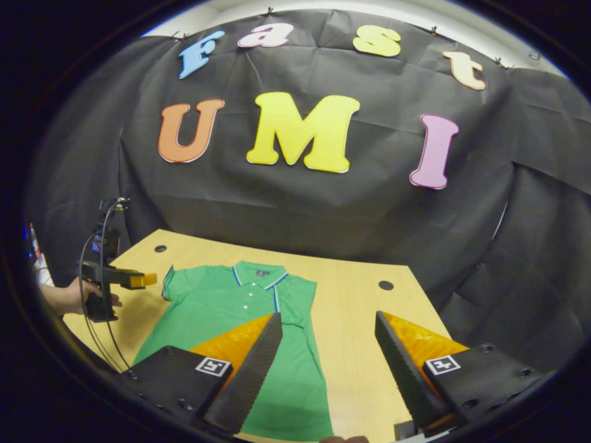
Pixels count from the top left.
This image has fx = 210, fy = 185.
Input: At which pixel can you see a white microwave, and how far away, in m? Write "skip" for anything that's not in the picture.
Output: skip
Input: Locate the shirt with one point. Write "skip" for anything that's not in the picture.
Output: x=230, y=311
